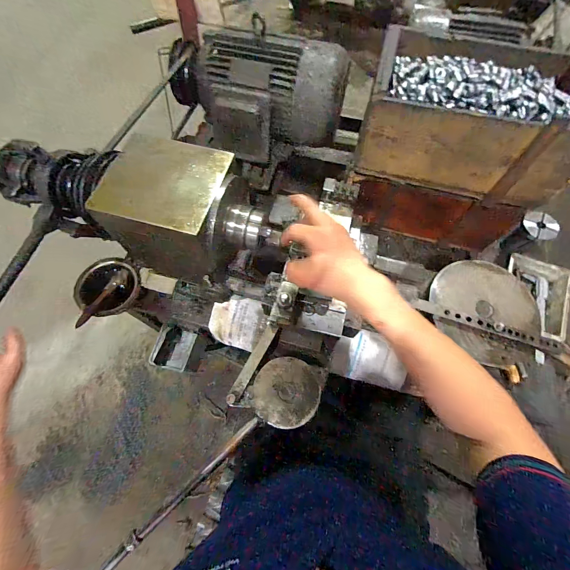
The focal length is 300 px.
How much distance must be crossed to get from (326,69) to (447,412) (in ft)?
2.025

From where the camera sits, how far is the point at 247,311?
0.648m

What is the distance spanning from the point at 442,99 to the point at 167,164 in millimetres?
519

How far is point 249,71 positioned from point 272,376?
0.565 meters

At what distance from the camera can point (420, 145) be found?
1.739ft

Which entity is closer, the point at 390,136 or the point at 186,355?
the point at 390,136

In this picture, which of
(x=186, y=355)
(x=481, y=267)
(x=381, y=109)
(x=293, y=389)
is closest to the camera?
(x=293, y=389)

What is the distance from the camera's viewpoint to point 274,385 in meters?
0.448

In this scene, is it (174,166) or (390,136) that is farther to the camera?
(174,166)

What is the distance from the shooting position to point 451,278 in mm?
549

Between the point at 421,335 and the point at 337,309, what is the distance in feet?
0.478

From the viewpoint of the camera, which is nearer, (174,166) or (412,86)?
(412,86)

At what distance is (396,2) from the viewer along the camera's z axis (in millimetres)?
893

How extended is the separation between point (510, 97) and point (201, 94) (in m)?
0.607

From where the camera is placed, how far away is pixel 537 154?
480mm

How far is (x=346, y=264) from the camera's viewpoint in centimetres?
32.7

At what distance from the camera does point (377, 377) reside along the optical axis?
0.602 metres

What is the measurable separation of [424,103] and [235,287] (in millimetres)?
448

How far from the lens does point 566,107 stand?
49.4cm

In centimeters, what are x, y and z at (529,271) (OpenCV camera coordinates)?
(55.5, -3.1, 67.4)

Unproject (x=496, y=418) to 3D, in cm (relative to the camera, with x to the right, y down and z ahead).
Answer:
(20.7, 13.1, 29.1)

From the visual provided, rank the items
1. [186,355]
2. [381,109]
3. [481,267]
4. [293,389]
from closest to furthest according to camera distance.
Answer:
[293,389] → [381,109] → [481,267] → [186,355]

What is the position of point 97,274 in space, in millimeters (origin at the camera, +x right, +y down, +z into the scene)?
(-405, -22, 643)
